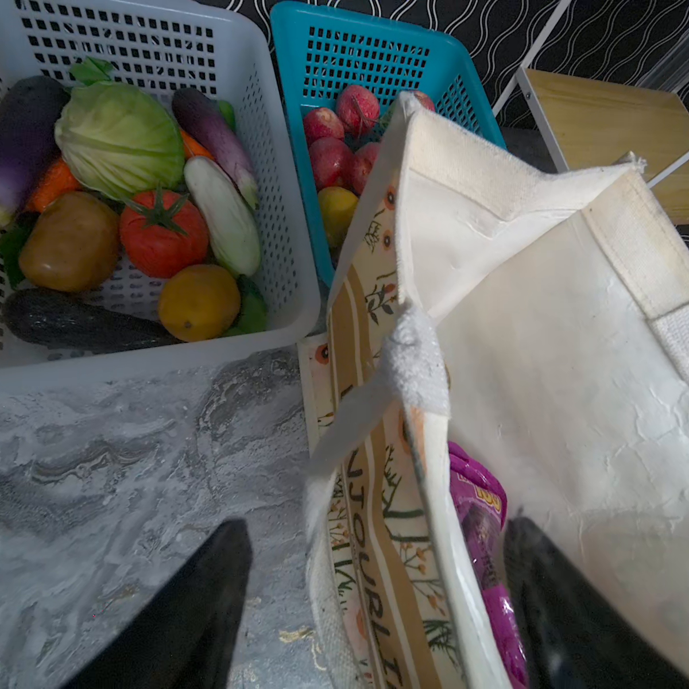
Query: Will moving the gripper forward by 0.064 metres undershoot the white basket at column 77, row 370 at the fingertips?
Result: Yes.
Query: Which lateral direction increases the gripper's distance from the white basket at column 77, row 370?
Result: Right.
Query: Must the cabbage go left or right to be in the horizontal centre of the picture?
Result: Right.
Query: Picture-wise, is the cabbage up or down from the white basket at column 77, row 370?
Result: Up.
